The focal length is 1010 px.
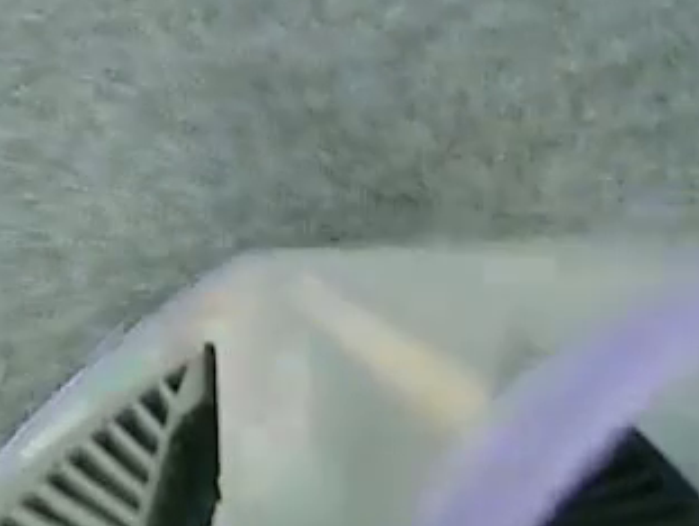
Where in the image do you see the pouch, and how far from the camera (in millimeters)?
(349, 349), 280 millimeters

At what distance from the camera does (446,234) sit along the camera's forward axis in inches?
12.74

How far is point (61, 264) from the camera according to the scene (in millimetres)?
309

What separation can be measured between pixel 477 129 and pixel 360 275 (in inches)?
3.13

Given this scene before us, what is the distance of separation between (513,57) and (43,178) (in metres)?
0.167

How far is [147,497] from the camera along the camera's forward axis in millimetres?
104

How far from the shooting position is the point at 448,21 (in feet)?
1.191

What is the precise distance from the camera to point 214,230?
1.044 feet

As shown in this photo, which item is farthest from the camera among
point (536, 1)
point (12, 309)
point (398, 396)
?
point (536, 1)

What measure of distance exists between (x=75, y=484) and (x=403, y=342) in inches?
7.20

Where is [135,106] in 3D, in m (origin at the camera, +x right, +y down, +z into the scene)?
(-0.072, -0.053, 0.338)

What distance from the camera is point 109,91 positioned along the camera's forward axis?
34.0cm

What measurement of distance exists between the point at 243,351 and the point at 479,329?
0.218ft

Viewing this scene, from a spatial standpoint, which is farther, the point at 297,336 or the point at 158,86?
the point at 158,86

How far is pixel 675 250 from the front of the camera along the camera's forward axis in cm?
32.7

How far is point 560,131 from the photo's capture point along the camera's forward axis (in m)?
0.345

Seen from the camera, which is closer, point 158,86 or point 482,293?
point 482,293

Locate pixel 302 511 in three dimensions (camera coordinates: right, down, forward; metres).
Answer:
(-0.012, 0.063, 0.260)
